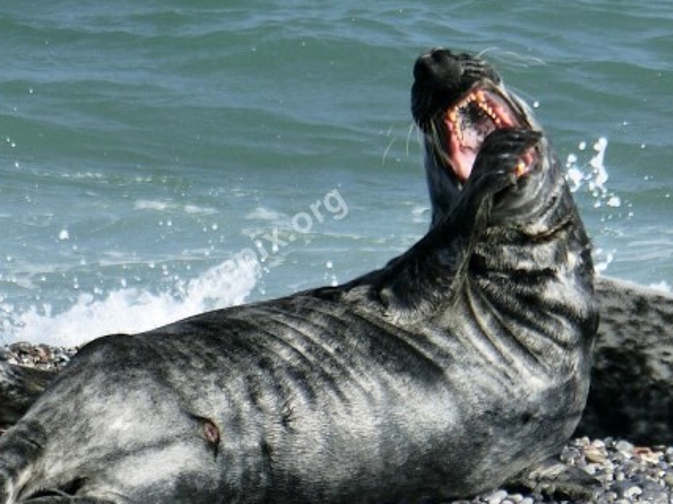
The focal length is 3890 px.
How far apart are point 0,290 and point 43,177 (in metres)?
6.17

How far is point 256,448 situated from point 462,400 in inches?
46.1

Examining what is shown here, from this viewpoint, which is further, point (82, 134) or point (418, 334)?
point (82, 134)

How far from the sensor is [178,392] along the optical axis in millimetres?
12936

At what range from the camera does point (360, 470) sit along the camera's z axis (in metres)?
13.3

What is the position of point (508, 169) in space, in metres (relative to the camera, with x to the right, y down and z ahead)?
(0.66, -0.32, 15.00)

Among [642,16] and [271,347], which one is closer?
[271,347]

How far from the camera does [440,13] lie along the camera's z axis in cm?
3854

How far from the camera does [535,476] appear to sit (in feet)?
47.0

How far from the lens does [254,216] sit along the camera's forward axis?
29690mm

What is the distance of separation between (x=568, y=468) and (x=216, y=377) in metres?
1.89

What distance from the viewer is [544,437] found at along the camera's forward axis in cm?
1448

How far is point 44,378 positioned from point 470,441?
2.99 metres

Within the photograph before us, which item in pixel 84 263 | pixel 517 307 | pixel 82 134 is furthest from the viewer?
pixel 82 134

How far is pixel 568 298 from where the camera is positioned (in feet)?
49.4

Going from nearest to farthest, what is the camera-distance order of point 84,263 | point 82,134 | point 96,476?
point 96,476 < point 84,263 < point 82,134

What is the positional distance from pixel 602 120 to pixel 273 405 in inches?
850

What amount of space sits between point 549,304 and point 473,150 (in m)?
1.14

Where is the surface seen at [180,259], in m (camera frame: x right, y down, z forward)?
(-1.09, 0.05, 27.18)

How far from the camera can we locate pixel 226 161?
107ft

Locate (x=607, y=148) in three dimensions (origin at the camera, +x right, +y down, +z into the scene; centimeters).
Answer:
(232, -88, 3332)

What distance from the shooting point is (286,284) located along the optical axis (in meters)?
26.0

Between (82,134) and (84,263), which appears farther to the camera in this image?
(82,134)
